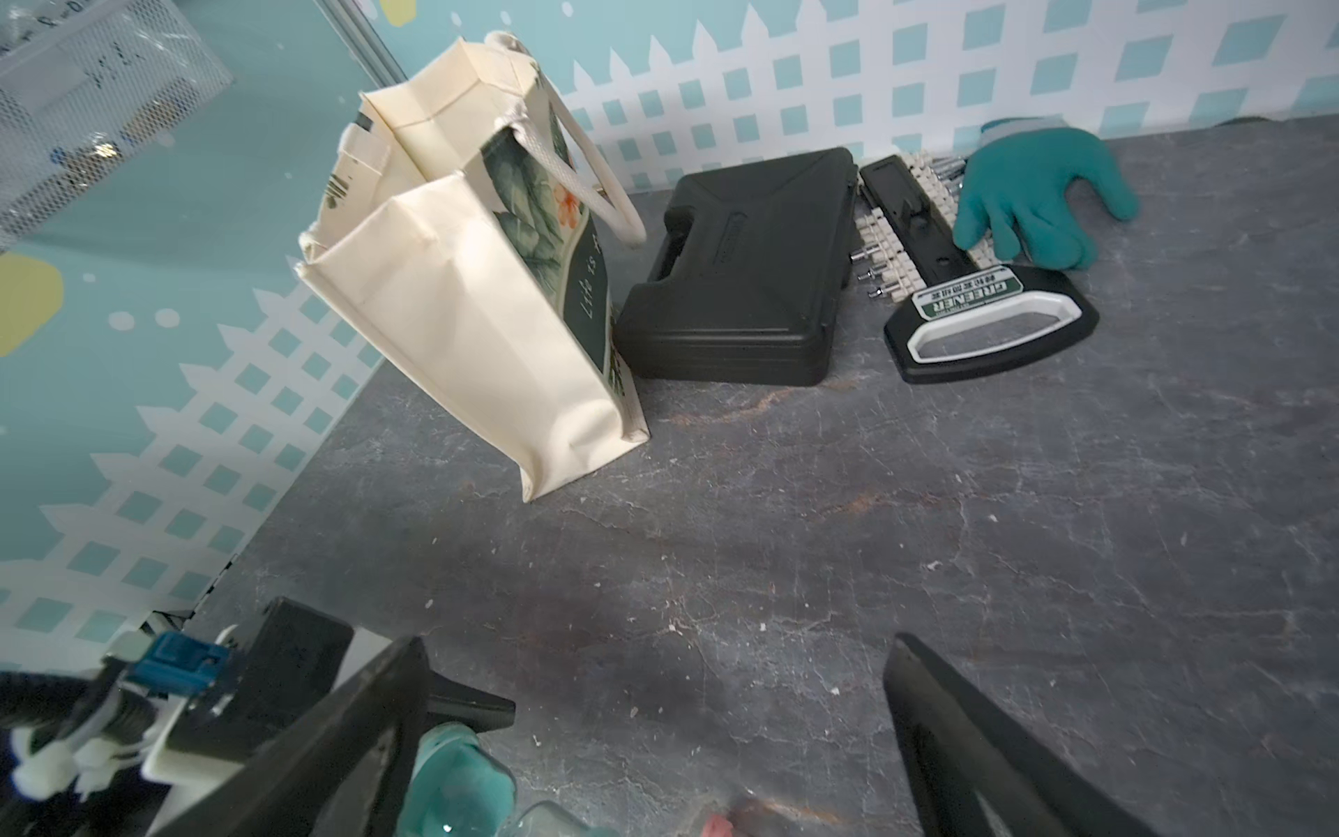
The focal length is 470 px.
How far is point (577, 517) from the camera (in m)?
0.42
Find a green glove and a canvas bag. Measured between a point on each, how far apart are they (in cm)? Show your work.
Green glove: pixel (1025, 167), depth ≈ 40.2 cm
Canvas bag: pixel (453, 257), depth ≈ 30.1 cm
Gap across the image ≈ 45.9 cm
Depth gap = 40.2 - 30.1 = 10.1 cm
Total distance = √(gap across the image² + depth gap²) = √(45.9² + 10.1²) = 47.0 cm
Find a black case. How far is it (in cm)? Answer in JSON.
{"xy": [732, 312], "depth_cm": 39.0}
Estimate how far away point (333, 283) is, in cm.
26.4
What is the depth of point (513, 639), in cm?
37.6
